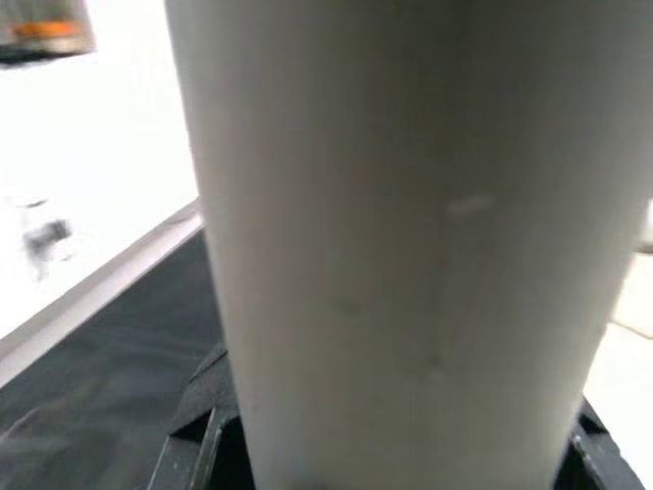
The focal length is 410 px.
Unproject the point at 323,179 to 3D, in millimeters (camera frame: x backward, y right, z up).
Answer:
(-41, 0, 6)

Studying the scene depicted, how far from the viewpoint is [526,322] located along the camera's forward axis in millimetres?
46

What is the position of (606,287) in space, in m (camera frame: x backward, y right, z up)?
(-0.049, 0.034, -0.006)

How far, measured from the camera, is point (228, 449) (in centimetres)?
6.2

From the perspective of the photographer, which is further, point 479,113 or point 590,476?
point 590,476

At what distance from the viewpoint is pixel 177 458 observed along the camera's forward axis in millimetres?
60

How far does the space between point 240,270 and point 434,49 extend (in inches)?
1.26

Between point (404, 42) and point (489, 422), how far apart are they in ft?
0.153

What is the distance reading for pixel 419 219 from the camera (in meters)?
0.041

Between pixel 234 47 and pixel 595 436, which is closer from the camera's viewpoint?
pixel 234 47

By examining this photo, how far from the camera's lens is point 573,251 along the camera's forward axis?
4.4 centimetres

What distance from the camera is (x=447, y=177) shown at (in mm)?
39

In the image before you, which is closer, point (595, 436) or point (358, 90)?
point (358, 90)

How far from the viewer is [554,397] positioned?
5.4 centimetres

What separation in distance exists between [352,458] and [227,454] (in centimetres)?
2.0

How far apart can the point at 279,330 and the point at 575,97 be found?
4.0cm

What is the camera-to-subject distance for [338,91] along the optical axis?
0.122 feet

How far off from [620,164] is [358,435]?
0.146 ft

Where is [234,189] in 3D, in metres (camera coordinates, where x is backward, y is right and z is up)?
(-0.045, -0.010, 0.006)

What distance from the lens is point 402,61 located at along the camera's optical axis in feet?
0.116
